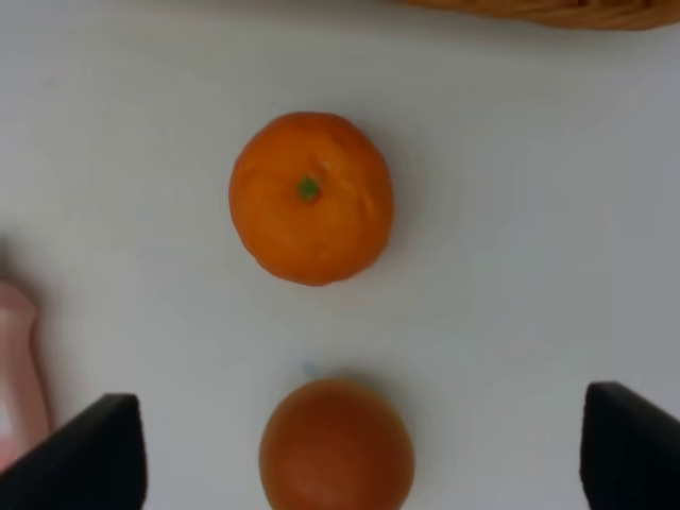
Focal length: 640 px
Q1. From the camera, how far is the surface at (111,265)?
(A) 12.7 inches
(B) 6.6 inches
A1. A

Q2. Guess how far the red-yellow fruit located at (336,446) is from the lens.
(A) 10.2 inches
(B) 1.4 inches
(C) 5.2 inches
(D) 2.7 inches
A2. A

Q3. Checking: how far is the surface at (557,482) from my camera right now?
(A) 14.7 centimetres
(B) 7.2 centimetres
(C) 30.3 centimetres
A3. C

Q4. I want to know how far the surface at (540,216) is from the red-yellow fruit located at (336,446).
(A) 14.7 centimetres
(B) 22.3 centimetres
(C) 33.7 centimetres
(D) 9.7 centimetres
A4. A

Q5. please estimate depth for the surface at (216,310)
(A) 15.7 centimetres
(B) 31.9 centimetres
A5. B

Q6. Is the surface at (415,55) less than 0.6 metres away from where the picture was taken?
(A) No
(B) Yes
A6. B

